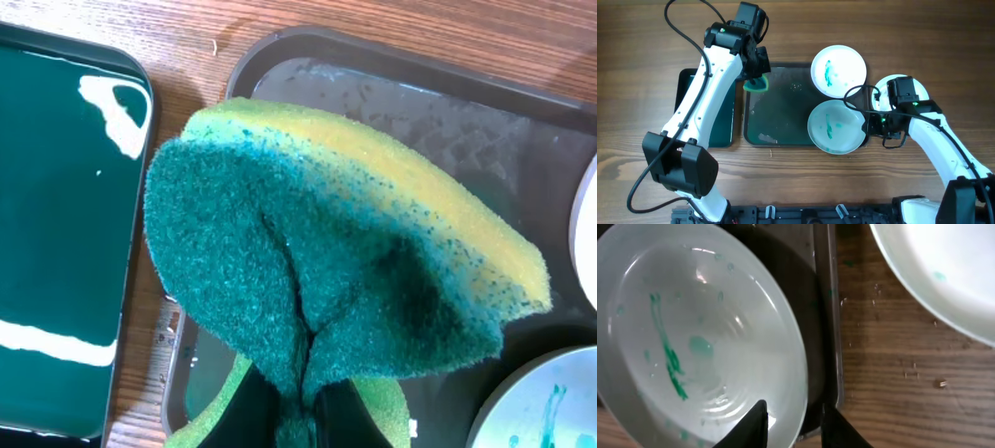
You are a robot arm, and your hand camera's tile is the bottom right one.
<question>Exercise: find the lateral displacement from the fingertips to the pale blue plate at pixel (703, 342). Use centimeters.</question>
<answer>left: 6.6 cm</answer>
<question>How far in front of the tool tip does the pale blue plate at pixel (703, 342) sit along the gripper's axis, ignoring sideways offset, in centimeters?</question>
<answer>5.8 cm</answer>
